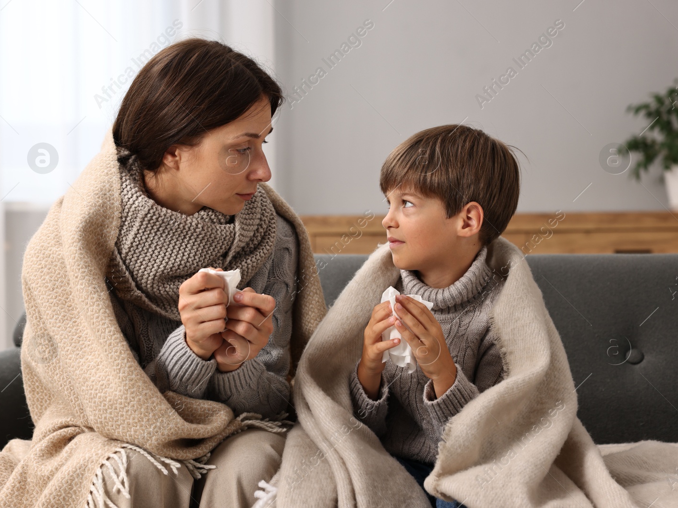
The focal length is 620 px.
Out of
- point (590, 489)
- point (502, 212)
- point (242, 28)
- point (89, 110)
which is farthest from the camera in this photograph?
point (242, 28)

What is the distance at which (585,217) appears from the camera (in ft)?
7.97

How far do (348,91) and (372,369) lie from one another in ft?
7.36

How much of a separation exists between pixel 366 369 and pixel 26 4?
1879mm

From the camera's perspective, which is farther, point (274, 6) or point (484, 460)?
point (274, 6)

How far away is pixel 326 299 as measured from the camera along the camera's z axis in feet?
4.66

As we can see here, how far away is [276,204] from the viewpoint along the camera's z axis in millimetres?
1238

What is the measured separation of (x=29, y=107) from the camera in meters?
2.15

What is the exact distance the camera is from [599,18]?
9.63 ft

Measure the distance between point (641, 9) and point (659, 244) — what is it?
123 cm

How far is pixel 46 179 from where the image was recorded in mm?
2241

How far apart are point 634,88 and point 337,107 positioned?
143 centimetres

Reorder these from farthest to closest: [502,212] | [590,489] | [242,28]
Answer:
[242,28], [502,212], [590,489]

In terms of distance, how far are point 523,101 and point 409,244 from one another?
86.2 inches

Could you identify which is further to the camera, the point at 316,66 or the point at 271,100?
the point at 316,66

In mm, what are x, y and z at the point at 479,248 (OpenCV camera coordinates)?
(253, -9, 1118)

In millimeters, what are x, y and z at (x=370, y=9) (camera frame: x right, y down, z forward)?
(151, -1178, 2975)

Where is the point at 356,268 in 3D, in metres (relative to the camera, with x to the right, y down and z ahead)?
(0.04, 0.03, 1.44)

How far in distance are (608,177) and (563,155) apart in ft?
0.81

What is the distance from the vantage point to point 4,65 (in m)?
2.08

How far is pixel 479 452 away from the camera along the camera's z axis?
93 centimetres

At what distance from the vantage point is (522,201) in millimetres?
3032

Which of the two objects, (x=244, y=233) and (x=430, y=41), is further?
(x=430, y=41)
